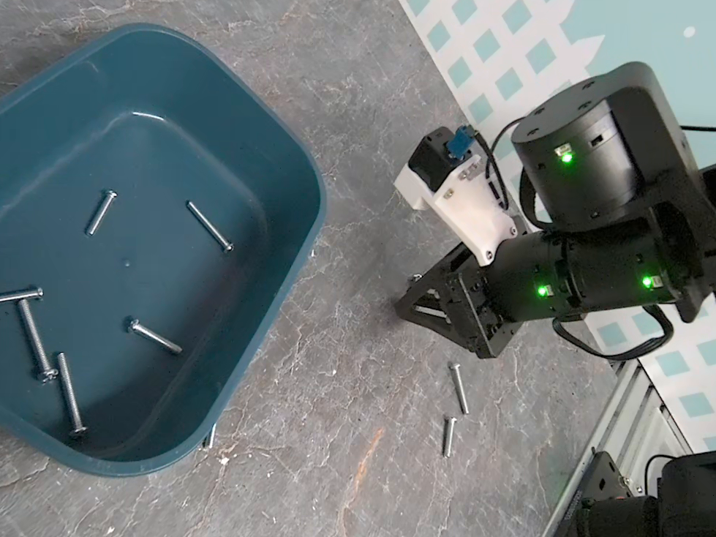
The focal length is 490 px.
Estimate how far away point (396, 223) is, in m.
0.485
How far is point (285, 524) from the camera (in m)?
0.307
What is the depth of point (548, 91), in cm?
65.4
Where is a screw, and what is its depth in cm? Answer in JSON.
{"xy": [133, 323], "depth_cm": 29.0}
